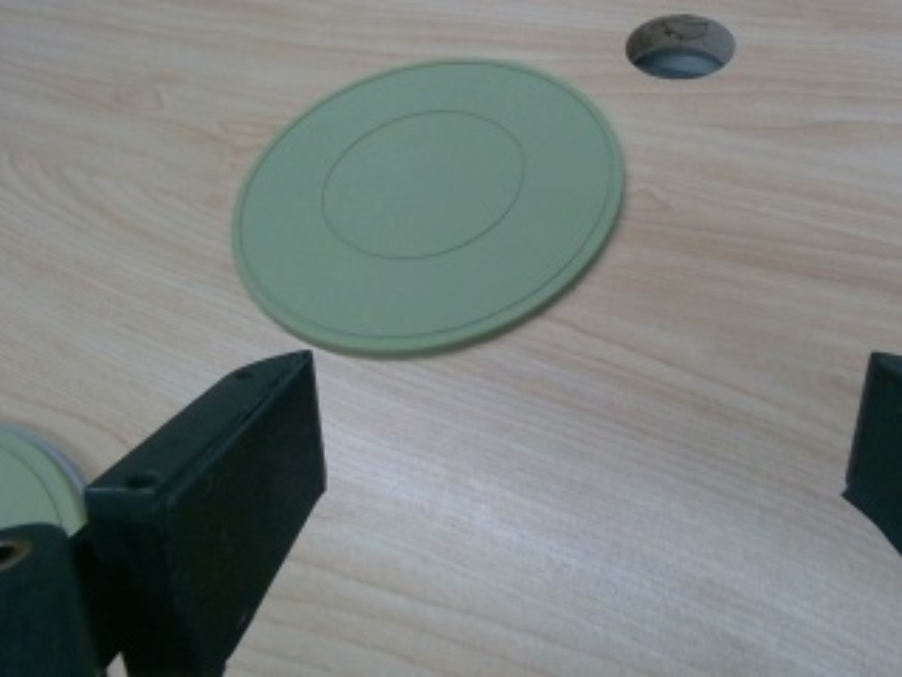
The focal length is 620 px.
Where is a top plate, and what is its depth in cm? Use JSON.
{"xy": [435, 190], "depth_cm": 25.0}
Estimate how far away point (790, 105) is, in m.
0.256
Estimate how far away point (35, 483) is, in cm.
19.0
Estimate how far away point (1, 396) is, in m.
0.222
